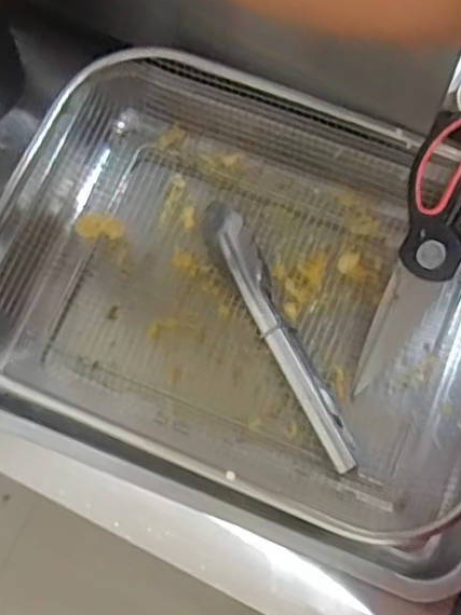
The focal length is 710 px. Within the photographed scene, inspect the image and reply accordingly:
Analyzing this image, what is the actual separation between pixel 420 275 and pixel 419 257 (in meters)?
0.02

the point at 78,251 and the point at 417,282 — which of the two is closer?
the point at 417,282

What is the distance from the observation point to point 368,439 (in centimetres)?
50.7

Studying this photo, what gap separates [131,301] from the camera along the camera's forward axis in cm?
55.2

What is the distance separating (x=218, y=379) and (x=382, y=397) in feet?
0.40

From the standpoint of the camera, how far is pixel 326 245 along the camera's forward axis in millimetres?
560

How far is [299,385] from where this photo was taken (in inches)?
19.26

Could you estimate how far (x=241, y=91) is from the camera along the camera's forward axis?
1.752ft

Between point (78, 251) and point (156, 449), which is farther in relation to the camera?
point (78, 251)

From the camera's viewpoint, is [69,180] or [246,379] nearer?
[246,379]

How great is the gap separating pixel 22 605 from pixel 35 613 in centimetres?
2.6

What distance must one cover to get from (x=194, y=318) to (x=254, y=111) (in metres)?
0.16

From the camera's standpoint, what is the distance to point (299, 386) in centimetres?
48.9

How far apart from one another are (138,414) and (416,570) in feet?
0.73

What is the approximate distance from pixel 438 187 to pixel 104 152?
0.877 feet

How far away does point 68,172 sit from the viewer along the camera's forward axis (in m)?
0.60

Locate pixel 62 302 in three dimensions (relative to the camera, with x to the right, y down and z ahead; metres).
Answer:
(-0.128, -0.003, 0.550)

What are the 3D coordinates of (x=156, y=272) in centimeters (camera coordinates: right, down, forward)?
(-5.8, -2.7, 56.0)

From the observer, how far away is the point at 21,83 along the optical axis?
62.7 cm

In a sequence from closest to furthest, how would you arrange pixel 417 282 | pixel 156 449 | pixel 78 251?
pixel 156 449 → pixel 417 282 → pixel 78 251

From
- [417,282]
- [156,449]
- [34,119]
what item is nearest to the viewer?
[156,449]

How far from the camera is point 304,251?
558 millimetres

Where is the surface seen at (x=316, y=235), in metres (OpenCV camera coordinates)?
(0.068, -0.056, 0.565)
